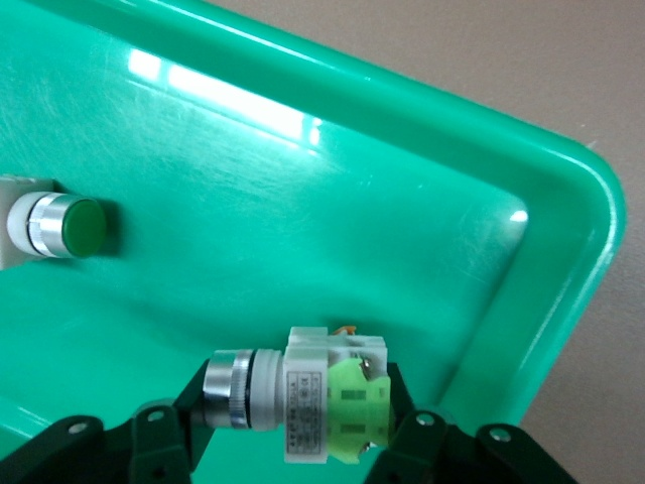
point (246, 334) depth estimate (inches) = 7
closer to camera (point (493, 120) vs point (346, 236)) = point (493, 120)
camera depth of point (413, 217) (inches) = 6
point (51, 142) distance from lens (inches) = 7
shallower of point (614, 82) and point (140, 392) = point (614, 82)
